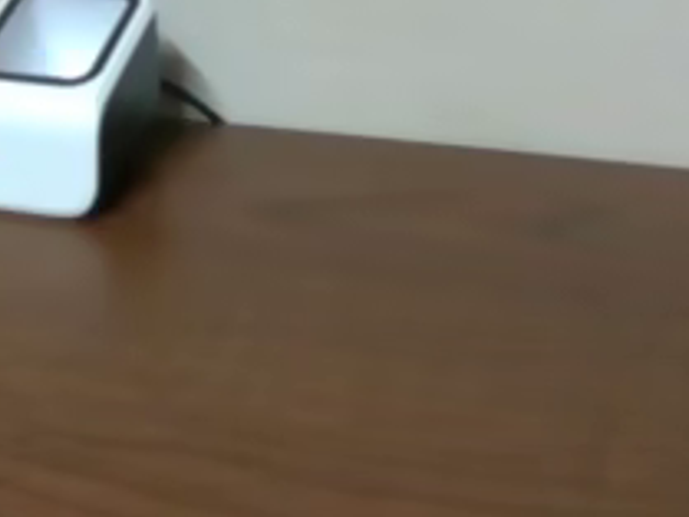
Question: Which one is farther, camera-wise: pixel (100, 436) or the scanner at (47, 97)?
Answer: Probably the scanner at (47, 97).

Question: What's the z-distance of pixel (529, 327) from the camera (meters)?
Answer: It's 0.447 m away.

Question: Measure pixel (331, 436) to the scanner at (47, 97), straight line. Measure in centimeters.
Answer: 22.0 cm or so.

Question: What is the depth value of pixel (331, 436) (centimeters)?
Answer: Maybe 38.2 cm.

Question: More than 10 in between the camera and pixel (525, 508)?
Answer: Yes

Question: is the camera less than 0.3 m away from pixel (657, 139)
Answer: No

